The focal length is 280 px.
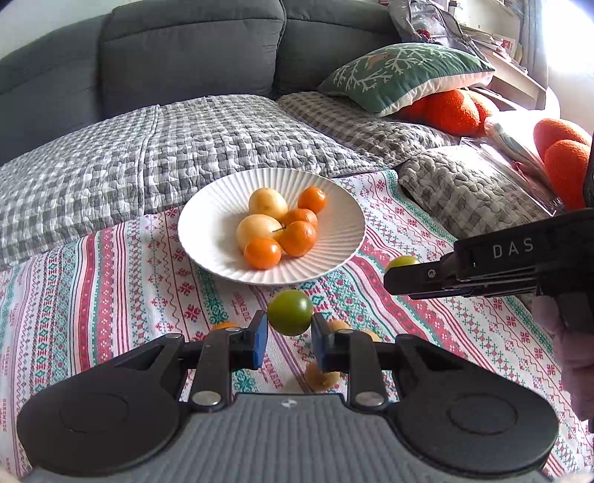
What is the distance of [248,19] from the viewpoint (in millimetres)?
601

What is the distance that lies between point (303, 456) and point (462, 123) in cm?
67.4

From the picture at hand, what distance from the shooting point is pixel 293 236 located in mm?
272

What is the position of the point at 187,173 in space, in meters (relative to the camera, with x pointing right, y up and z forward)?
(-0.146, 0.116, 0.368)

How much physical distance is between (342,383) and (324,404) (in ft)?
0.546

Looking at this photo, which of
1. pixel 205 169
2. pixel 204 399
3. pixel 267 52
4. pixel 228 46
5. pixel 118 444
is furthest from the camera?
pixel 267 52

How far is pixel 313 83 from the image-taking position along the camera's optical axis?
761mm

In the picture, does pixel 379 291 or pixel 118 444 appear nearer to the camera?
pixel 118 444

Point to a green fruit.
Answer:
[290, 313]

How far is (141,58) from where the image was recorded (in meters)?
0.571

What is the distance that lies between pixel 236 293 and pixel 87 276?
0.634 feet

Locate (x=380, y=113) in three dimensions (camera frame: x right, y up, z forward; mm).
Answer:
(182, 280, 479)

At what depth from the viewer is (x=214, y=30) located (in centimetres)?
59.2

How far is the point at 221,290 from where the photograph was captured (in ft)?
0.879

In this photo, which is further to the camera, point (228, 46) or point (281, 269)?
point (228, 46)

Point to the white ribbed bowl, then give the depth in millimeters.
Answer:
(208, 237), 295 millimeters

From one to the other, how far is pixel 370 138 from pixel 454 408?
1.650 ft

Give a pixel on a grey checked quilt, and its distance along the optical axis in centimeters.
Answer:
(148, 148), 39.5 centimeters

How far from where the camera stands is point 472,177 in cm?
35.4

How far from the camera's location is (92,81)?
563 mm
